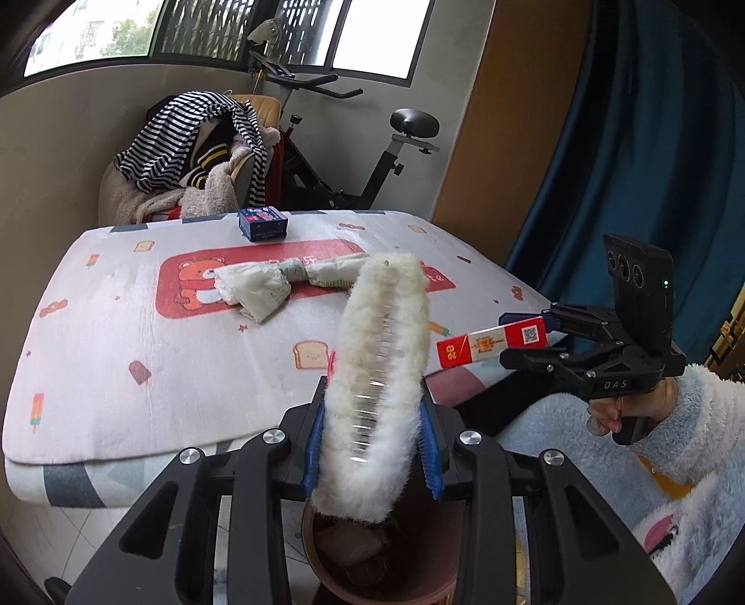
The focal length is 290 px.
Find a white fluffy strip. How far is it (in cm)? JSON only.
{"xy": [353, 490], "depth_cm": 8.5}
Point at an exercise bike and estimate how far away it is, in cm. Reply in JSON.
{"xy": [303, 190], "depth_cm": 121.6}
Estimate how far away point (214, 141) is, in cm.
68.2
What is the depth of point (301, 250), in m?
0.51
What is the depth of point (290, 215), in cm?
63.2
